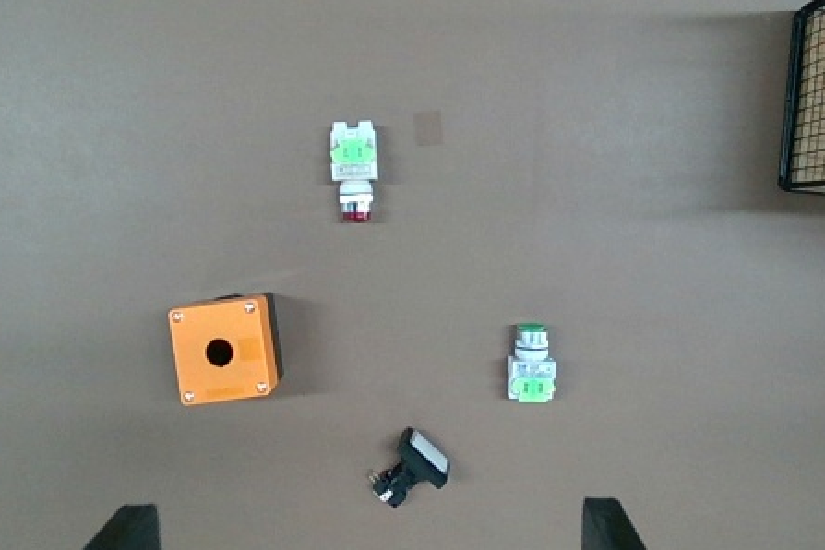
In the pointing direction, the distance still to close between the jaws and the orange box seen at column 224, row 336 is 39.4cm.
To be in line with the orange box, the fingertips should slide 14.5cm left.
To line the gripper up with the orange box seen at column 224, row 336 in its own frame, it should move 14.5cm left and 4.2cm down.
